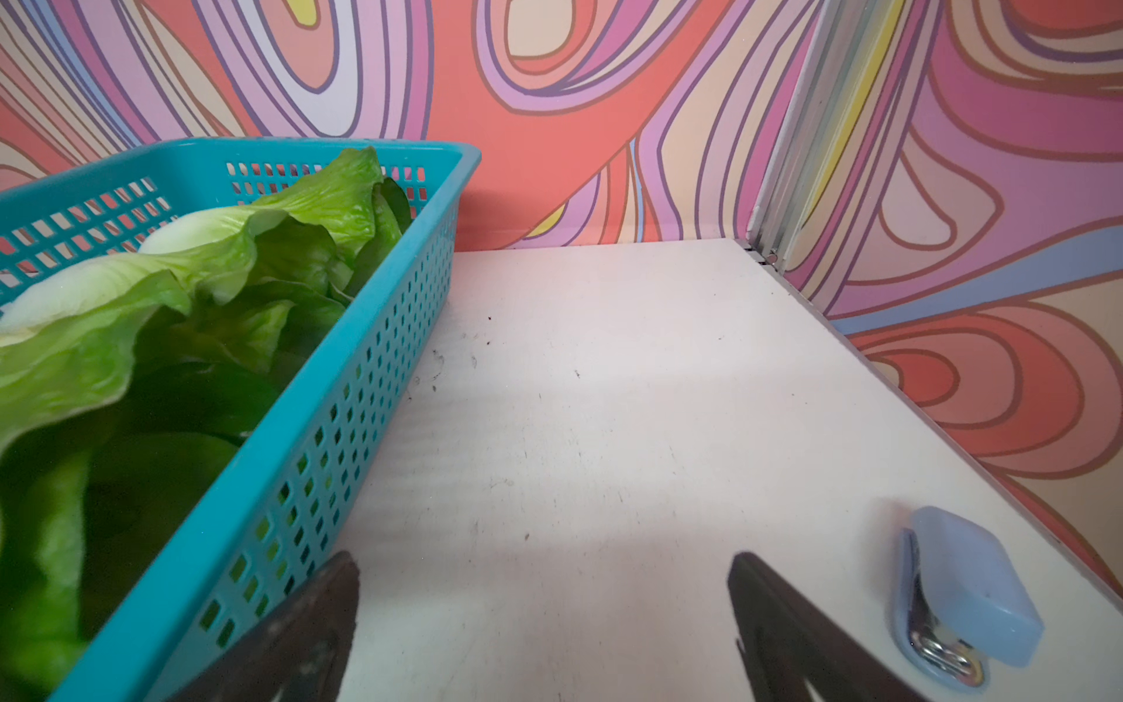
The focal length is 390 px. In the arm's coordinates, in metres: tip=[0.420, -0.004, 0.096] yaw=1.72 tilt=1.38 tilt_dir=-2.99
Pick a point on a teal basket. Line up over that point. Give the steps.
Teal basket: pixel (200, 610)
Spot straight below the gripper: (540, 686)
Offset right in the picture: about -0.067 m
Offset up in the picture: about -0.014 m (measured in the arm's xy plane; from this camera angle, the point appears above the landing spot)
Picture right, in the arm's axes = (cos(yaw), sin(yaw)) = (cos(1.72), sin(1.72)) = (-0.149, 0.989)
Picture up, in the arm's axes = (-sin(yaw), cos(yaw)) = (-0.989, -0.149)
Move = offset right * picture right + offset up * picture up = -0.067 * (-0.149, 0.989) + (-0.014) * (-0.989, -0.149) = (0.024, -0.064) m
Goal = tip + move = (0.420, -0.004) + (0.024, -0.064) = (0.444, -0.068) m
Distance to move = sqrt(0.024^2 + (-0.064)^2) = 0.068 m
Lined up before the move (within 0.02 m)? 0.068 >= 0.02, so no
